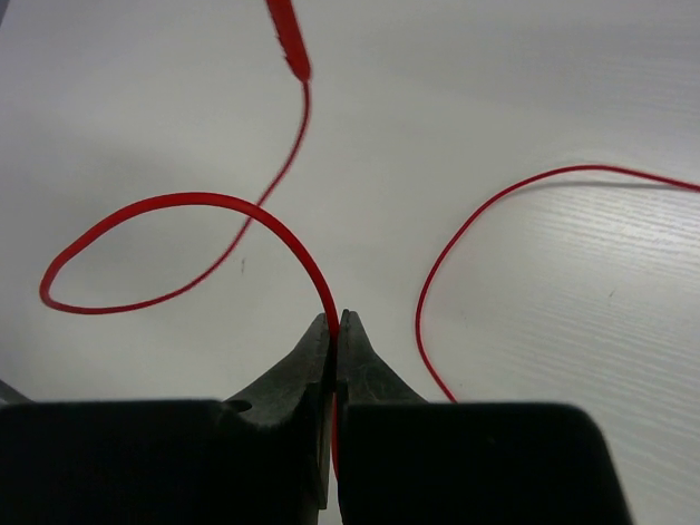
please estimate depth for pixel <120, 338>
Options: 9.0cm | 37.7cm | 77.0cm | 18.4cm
37.7cm
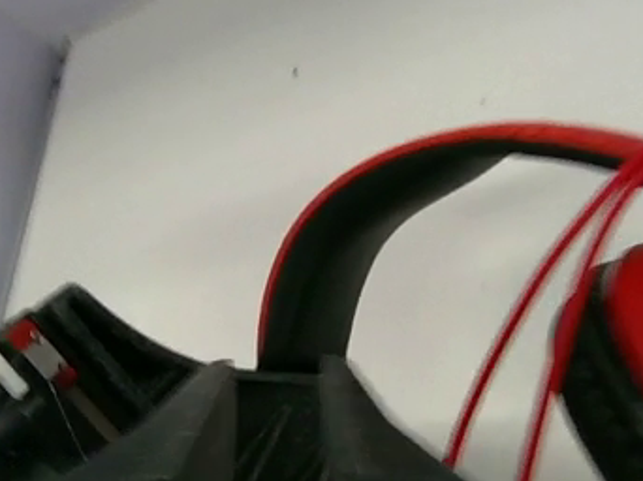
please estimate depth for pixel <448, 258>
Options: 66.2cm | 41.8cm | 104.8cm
41.8cm
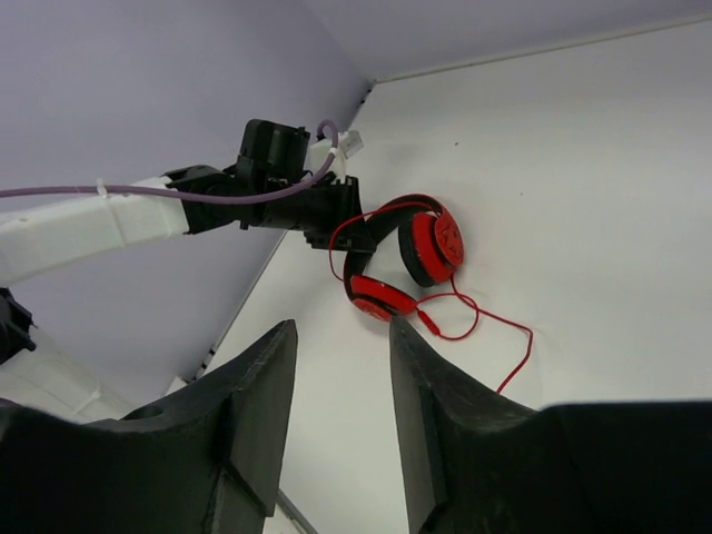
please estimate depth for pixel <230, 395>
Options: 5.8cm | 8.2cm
8.2cm
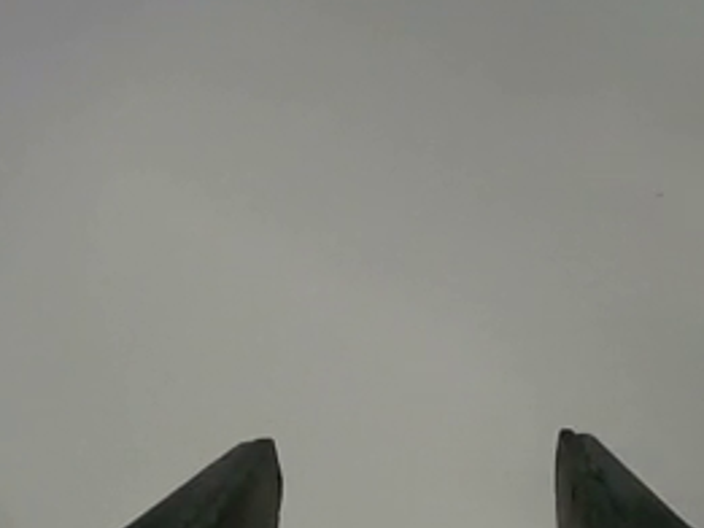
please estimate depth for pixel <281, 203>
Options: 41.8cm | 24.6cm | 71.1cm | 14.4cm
41.8cm
